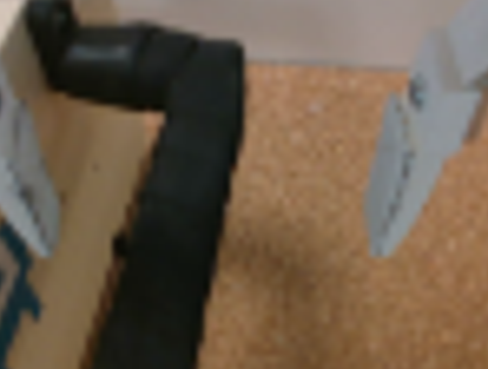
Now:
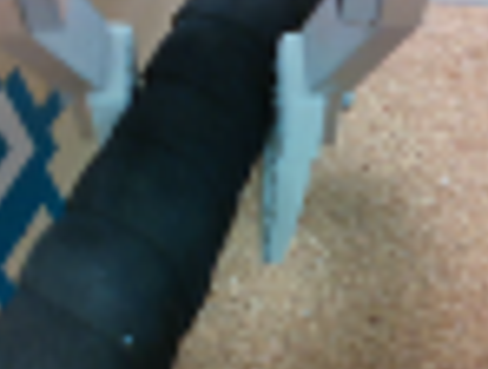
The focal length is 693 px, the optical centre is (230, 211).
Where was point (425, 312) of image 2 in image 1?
hidden
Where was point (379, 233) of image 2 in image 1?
out of view
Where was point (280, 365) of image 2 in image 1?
out of view
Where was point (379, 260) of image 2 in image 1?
out of view
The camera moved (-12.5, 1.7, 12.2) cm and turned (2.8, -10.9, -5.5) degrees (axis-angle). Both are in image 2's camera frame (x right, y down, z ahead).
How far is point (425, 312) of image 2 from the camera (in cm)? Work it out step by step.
In image 1: hidden, so can't triangulate
Depth ≈ 26.8 cm
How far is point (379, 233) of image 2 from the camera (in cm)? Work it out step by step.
In image 1: out of view, so can't triangulate
Depth ≈ 29.0 cm
